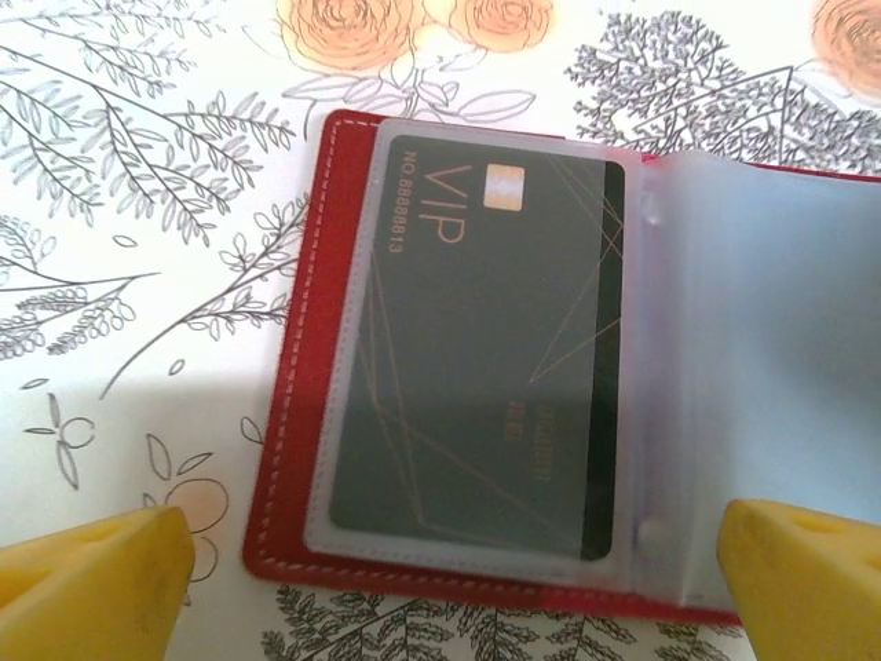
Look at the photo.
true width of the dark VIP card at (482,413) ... 5.4 cm
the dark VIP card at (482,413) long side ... 8.9 cm
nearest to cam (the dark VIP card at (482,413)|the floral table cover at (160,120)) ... The dark VIP card
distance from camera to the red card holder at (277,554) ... 10.5 cm
